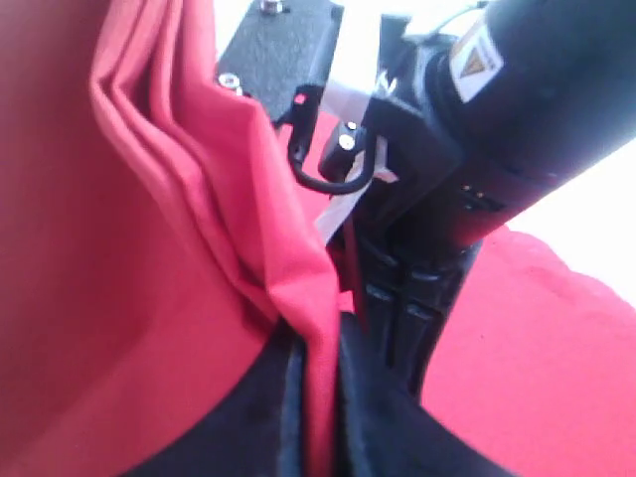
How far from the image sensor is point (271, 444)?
6.4 centimetres

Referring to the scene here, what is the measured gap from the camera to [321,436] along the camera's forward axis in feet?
0.28

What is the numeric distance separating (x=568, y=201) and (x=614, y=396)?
11.1 cm

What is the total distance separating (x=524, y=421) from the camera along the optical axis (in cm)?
23.1

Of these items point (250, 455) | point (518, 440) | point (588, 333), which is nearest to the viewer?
point (250, 455)

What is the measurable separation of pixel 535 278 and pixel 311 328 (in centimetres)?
21.6

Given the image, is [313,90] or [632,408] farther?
[632,408]

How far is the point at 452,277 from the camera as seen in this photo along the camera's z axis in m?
0.18

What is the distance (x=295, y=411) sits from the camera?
75 millimetres

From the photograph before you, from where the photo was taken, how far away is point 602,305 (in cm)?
26.6

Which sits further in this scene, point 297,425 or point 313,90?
point 313,90

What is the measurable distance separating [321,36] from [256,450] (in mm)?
123

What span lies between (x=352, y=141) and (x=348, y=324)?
7.2 cm

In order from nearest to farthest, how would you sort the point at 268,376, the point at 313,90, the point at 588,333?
1. the point at 268,376
2. the point at 313,90
3. the point at 588,333

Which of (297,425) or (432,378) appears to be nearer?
(297,425)

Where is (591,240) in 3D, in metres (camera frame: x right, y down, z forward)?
(0.158, 0.014, 0.283)

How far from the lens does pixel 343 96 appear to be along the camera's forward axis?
14.4 cm

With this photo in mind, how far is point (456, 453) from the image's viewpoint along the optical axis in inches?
2.51

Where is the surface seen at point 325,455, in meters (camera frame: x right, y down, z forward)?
(0.002, 0.041, 0.084)

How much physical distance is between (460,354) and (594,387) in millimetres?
68

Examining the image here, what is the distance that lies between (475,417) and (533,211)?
12.9 centimetres

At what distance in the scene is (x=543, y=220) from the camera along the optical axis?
289 mm

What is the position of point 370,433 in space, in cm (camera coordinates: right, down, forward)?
(0.7, 3.0, 6.8)
